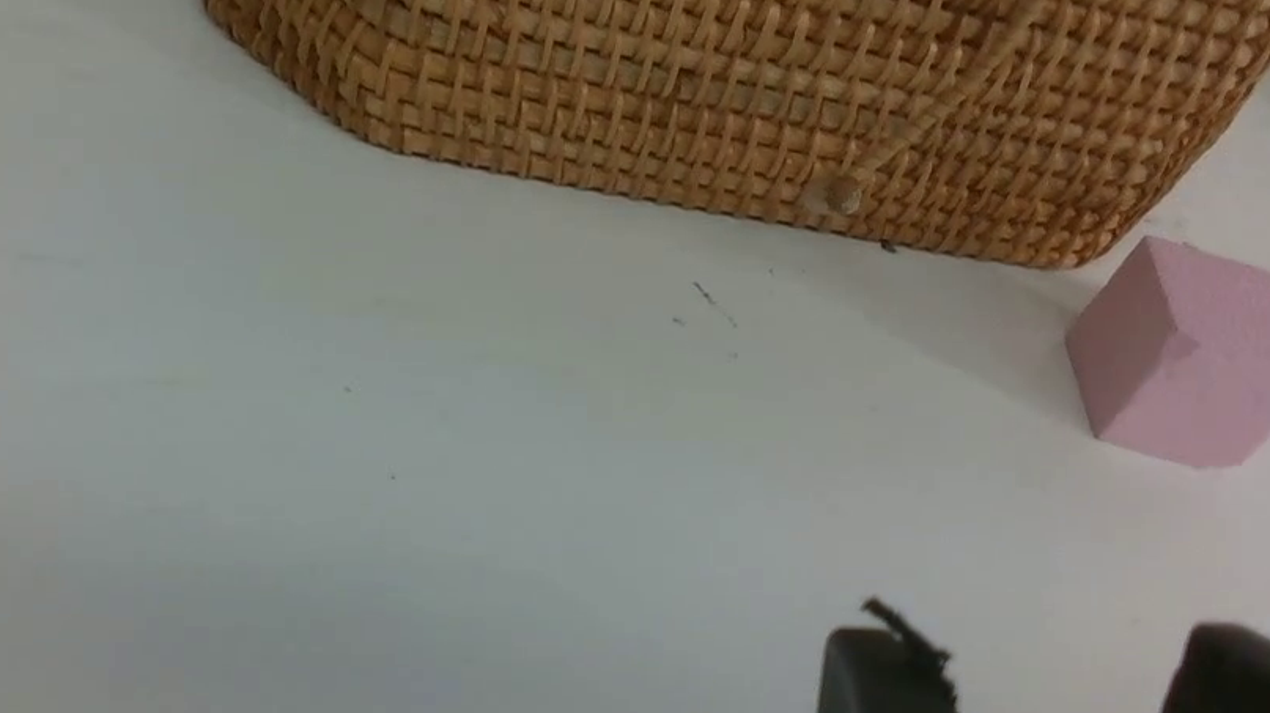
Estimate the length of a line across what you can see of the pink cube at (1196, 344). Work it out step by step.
Physical span ≈ 4.9 cm
Endpoints: (1160, 458), (1224, 257)
Span in the image = √((1224 - 1160)² + (458 - 257)²) = 211 px
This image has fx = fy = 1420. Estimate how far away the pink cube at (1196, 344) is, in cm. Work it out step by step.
Distance from the camera = focal length × physical span / span in the image = 1420 × 4.9 / 211 = 33.0 cm
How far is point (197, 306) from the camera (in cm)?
27.5
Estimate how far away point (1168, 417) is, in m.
0.32
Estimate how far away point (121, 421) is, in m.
0.25
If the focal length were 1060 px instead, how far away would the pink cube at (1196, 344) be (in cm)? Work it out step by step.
Distance from the camera = focal length × physical span / span in the image = 1060 × 4.9 / 211 = 24.6 cm
